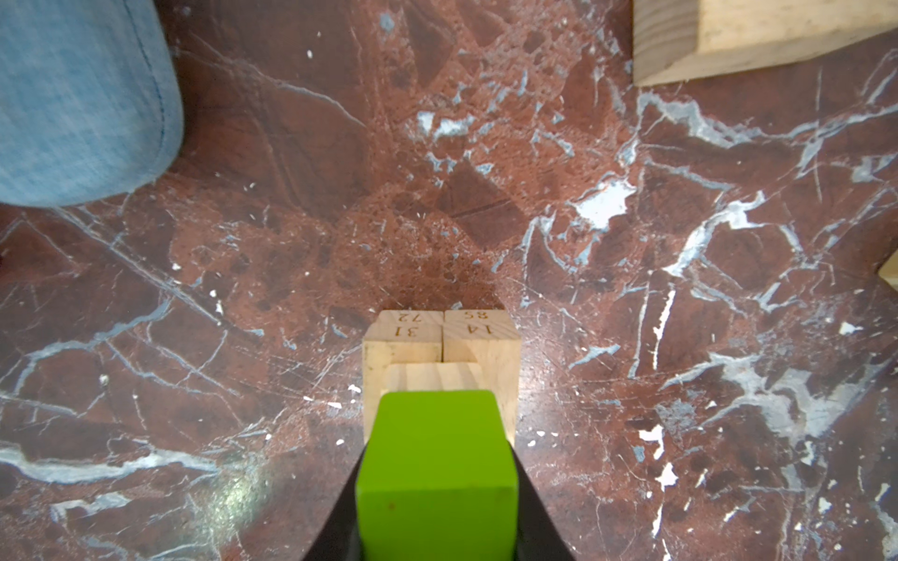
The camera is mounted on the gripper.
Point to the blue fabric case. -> (82, 97)
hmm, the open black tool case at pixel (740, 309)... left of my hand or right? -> Not visible
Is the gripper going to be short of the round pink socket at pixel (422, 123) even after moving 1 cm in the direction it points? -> Not found
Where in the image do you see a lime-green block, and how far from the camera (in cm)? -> (438, 437), 6.7 cm
